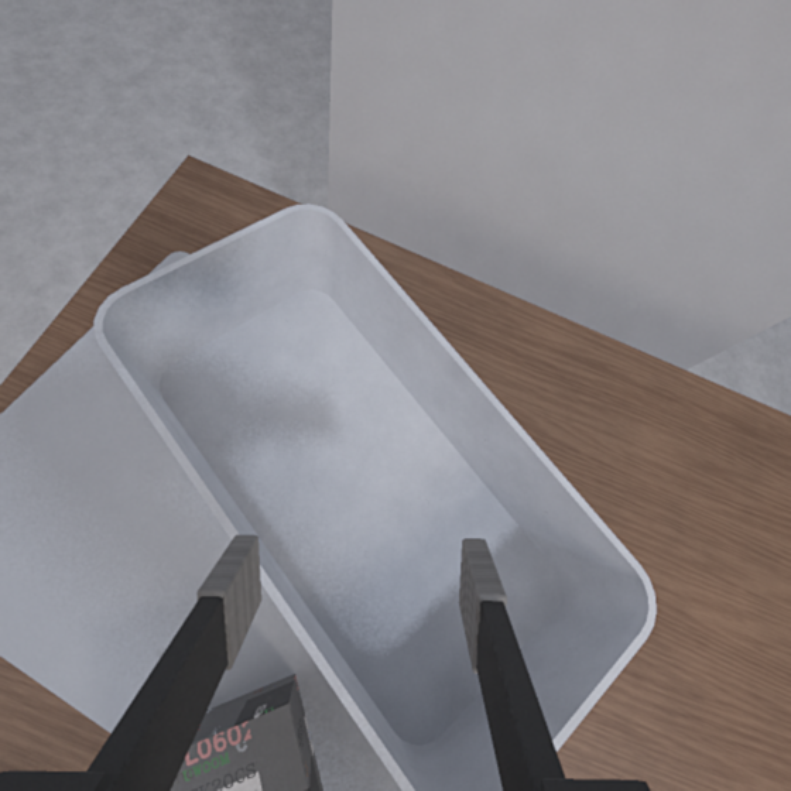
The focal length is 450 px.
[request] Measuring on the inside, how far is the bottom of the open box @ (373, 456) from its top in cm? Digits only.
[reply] 8
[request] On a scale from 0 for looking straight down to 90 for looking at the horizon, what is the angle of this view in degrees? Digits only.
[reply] 22
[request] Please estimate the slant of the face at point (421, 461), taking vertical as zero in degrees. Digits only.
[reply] 90
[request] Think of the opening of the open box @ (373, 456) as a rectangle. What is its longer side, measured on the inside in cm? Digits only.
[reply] 28
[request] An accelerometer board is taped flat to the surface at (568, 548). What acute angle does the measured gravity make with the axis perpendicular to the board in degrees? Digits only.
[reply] 90
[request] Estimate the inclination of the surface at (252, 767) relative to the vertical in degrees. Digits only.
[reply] 90
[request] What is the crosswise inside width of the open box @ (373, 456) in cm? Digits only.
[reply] 14
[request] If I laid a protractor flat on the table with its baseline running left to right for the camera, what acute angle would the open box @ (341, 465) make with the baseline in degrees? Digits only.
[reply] 51
